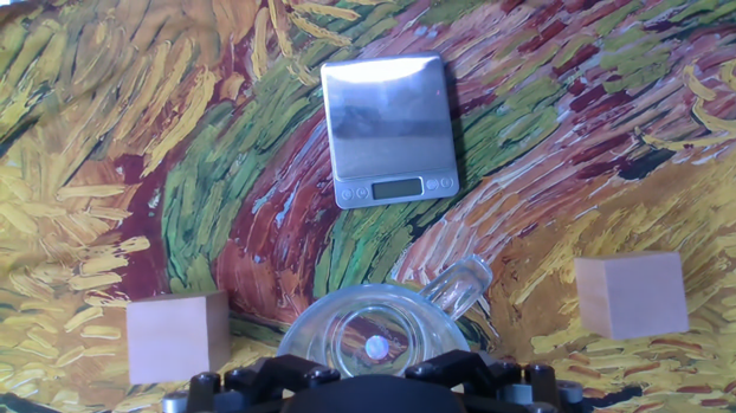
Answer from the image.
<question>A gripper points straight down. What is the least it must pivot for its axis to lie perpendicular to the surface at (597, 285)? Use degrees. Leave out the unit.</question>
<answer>88</answer>
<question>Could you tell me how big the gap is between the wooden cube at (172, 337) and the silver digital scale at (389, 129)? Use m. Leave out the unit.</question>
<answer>0.12</answer>
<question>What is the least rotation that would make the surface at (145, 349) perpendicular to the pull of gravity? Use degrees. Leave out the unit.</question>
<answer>2</answer>
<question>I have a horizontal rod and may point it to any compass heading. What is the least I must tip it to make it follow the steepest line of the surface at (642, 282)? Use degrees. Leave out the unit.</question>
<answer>5</answer>
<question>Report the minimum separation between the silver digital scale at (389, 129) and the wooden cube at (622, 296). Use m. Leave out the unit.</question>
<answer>0.11</answer>
